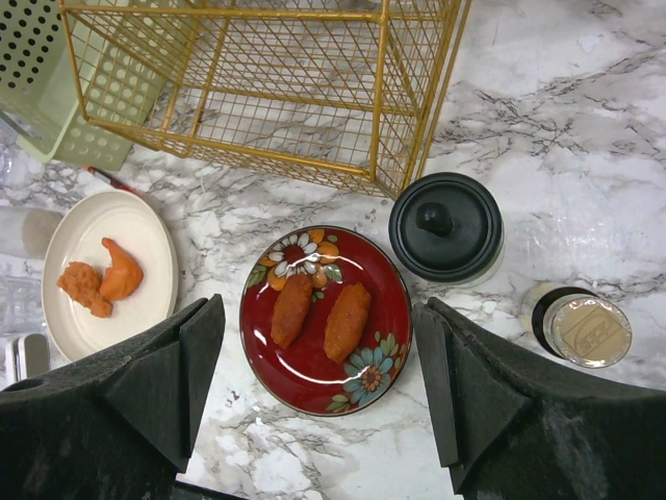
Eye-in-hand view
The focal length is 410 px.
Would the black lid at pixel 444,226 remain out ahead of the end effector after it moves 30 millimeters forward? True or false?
true

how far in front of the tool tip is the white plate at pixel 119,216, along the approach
around 25.2 centimeters

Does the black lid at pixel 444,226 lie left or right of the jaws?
right

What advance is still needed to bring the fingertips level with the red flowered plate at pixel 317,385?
around 5.8 centimeters

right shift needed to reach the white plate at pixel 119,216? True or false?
false

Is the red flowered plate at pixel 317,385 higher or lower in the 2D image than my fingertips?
lower

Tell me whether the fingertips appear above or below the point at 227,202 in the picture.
below

